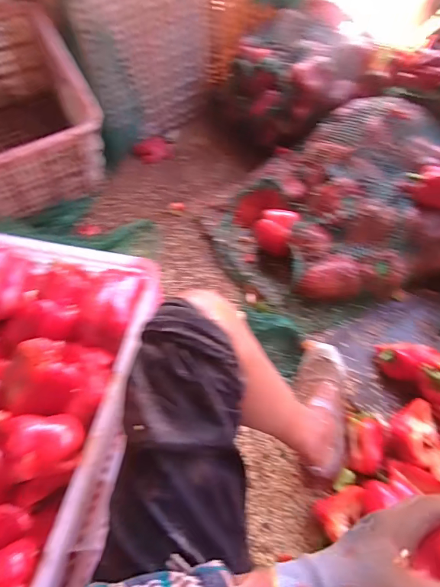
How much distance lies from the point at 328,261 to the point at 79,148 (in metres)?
0.615

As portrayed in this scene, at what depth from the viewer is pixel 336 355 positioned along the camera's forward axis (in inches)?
30.08

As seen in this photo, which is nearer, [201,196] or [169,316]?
[169,316]

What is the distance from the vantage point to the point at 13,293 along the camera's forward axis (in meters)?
0.598

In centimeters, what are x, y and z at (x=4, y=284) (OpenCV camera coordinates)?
(-31.7, -1.3, 57.5)

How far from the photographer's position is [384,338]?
32.38 inches

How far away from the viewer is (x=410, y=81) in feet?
2.814

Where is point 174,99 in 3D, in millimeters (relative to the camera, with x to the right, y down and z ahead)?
(-138, -589, 1191)

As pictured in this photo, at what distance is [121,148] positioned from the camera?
3.847 ft

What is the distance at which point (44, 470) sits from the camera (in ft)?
1.437

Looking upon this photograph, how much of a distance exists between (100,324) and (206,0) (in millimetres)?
969

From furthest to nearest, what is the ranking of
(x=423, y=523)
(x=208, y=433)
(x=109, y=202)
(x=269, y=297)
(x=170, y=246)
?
(x=109, y=202), (x=170, y=246), (x=269, y=297), (x=208, y=433), (x=423, y=523)

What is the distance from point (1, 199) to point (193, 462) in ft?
2.686

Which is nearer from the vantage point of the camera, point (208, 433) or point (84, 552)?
point (208, 433)

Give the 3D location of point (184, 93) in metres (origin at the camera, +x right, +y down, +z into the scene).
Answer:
(-0.108, -0.610, 1.196)

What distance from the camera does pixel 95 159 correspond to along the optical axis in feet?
3.203

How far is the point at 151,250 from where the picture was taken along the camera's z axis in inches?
38.78

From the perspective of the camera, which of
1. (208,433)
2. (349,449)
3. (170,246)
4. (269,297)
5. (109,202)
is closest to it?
(208,433)

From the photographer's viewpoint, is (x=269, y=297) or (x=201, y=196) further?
(x=201, y=196)

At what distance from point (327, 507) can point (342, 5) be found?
1.149 meters

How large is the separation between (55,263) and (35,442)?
0.295 metres

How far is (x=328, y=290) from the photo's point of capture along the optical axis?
31.84 inches

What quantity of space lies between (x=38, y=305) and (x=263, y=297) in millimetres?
483
